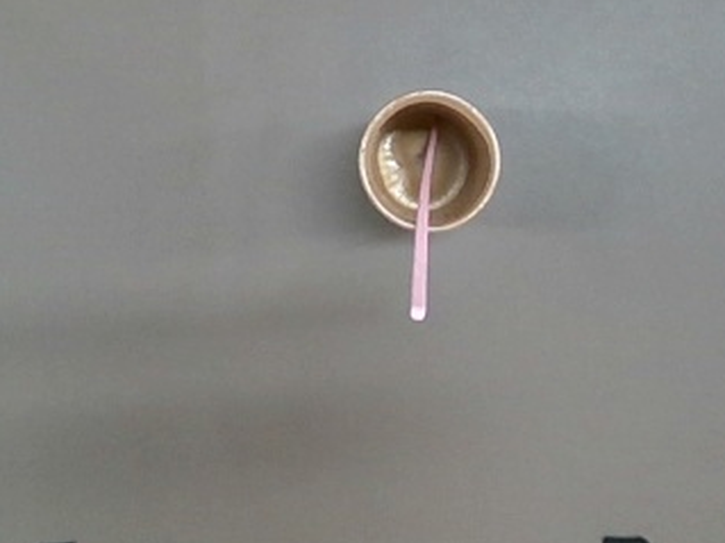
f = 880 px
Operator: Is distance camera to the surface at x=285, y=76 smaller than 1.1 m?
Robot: yes
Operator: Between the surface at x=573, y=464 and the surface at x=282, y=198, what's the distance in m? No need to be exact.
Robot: 0.29 m
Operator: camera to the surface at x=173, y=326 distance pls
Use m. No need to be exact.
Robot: 0.65 m
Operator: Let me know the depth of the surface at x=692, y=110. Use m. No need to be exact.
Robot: 0.62 m
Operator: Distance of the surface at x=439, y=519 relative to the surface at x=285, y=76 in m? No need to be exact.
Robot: 0.35 m
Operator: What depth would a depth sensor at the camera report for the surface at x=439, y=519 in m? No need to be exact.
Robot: 0.66 m
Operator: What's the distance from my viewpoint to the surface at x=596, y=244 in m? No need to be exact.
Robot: 0.63 m
